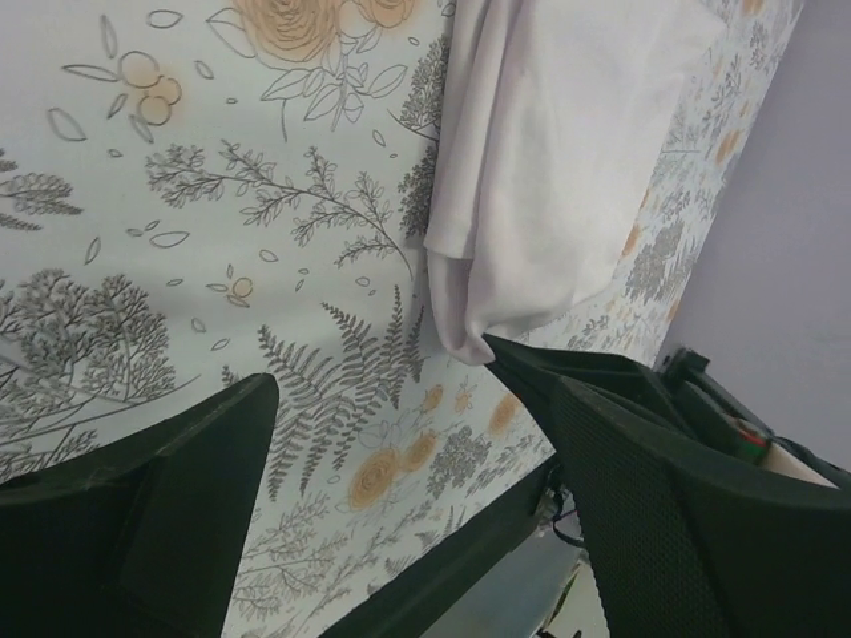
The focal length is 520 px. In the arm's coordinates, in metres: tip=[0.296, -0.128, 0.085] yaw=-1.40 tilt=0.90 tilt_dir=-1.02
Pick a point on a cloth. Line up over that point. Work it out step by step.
Cloth: at (563, 87)
Spot straight below the gripper: (262, 303)
Error right in the picture ~ 0.153 m
Error up in the picture ~ 0.058 m
Picture right, in the arm's axes = (cos(yaw), sin(yaw)) = (cos(-1.40), sin(-1.40)) = (0.170, -0.985)
Picture up, in the arm's axes = (-sin(yaw), cos(yaw)) = (0.985, 0.170)
Move = error right * picture right + error up * picture up = 0.153 * (0.170, -0.985) + 0.058 * (0.985, 0.170) = (0.083, -0.141) m
Target = tip + move = (0.296, -0.128) + (0.083, -0.141) = (0.379, -0.269) m
Distance to move = sqrt(0.083**2 + (-0.141)**2) = 0.164 m
Lined up before the move (within 0.02 m)? 0.164 >= 0.02, so no
